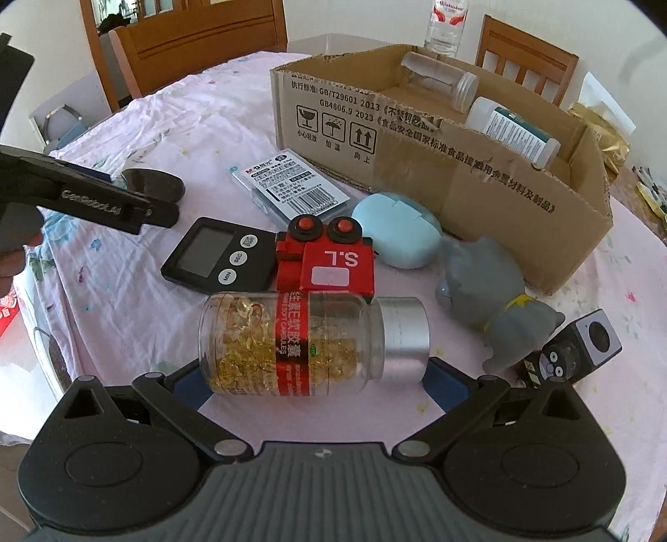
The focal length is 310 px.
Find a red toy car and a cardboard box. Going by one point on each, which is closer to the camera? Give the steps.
Red toy car: at (318, 257), depth ≈ 15.2 cm
Cardboard box: at (350, 114), depth ≈ 17.7 cm
Depths: 15.2 < 17.7
Answer: red toy car
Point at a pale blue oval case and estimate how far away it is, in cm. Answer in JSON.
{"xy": [406, 234], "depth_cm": 17.2}
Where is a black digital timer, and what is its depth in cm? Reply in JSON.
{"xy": [219, 254], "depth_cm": 17.6}
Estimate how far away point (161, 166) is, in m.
0.24
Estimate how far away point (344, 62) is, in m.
0.24
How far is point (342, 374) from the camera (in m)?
0.11
